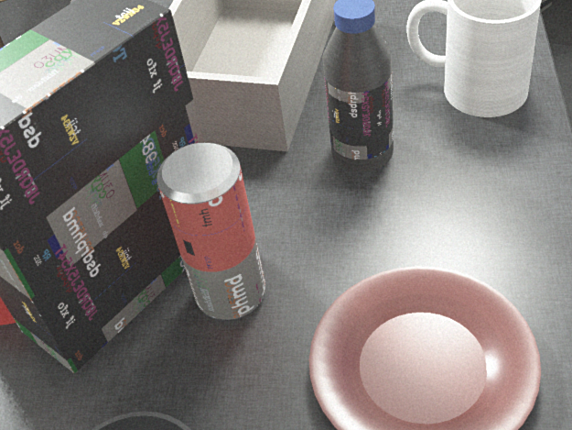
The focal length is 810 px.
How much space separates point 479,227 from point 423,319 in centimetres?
9.9

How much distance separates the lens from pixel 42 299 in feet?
1.709

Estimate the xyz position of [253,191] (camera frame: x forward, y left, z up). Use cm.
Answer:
(67.9, 2.8, 2.0)

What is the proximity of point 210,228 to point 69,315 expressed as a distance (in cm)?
11.7

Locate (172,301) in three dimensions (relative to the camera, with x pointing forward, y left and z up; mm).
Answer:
(613, 85, -64)

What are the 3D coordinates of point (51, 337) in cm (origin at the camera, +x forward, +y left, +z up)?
(55.0, 15.7, -8.2)

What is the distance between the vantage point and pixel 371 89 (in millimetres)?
615

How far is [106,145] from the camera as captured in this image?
50.5 cm

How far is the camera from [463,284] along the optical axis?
1.893 feet

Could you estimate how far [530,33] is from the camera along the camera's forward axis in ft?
2.144

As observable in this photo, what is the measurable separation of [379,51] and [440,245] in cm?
15.4

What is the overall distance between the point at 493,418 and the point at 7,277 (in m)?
0.318

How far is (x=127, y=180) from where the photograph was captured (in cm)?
53.4

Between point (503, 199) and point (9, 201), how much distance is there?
37.5 cm

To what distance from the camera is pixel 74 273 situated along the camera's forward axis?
53.4 cm

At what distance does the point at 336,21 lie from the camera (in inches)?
23.31

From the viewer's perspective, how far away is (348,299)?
0.579 metres
